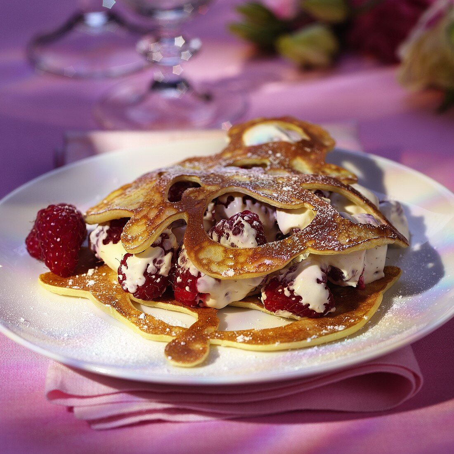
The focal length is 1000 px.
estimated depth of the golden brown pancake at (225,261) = 43.1 centimeters
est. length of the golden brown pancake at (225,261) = 15.7 centimeters
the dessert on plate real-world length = 16.9 centimeters
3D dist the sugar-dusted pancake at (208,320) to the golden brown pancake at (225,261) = 2.7 centimeters
